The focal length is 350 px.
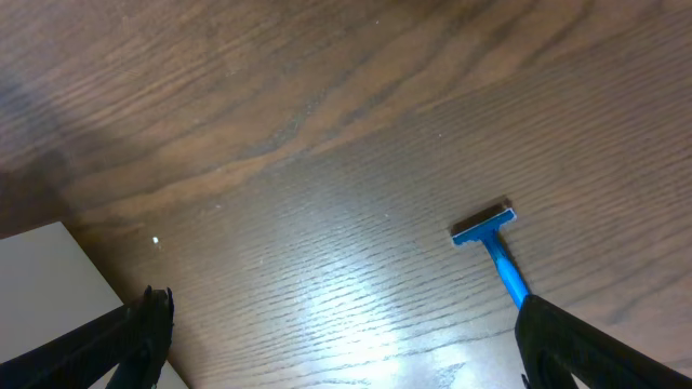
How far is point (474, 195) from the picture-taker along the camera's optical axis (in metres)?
0.229

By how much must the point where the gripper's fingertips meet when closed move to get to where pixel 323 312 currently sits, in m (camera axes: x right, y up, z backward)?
(-0.014, -0.055, -0.168)

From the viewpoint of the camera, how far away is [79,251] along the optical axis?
276mm

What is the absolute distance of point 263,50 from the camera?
0.746ft

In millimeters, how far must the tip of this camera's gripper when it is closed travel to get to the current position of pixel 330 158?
154

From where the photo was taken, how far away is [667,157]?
0.682 feet

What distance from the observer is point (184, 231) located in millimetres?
264

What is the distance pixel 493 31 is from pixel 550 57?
3.7cm

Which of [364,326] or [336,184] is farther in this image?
[364,326]

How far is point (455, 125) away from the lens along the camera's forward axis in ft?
0.725

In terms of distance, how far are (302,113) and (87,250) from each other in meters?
0.210

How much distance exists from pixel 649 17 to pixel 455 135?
0.394 feet

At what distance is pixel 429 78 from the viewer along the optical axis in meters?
0.217

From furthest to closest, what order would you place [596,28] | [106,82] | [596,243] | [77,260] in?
1. [77,260]
2. [106,82]
3. [596,243]
4. [596,28]

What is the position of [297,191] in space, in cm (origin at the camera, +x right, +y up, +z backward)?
(-3.1, 0.1, -24.5)

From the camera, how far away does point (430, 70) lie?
0.709 ft

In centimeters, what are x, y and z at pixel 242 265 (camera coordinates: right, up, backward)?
(-7.5, -5.4, -26.3)

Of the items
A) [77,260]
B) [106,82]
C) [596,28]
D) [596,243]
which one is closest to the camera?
[596,28]

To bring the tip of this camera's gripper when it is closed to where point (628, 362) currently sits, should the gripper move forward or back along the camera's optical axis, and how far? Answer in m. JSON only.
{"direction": "back", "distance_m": 0.034}

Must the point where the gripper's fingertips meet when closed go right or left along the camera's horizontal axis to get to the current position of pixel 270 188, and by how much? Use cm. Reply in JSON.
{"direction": "left", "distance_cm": 5.0}

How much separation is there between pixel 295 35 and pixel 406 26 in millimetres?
69

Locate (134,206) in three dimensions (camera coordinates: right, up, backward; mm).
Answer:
(-158, -11, -265)

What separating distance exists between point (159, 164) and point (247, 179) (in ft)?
0.222

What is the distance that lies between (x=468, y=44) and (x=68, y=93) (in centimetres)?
27.9

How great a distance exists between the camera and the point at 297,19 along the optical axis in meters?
0.220

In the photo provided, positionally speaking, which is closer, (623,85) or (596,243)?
(623,85)

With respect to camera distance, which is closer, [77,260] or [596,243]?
[596,243]
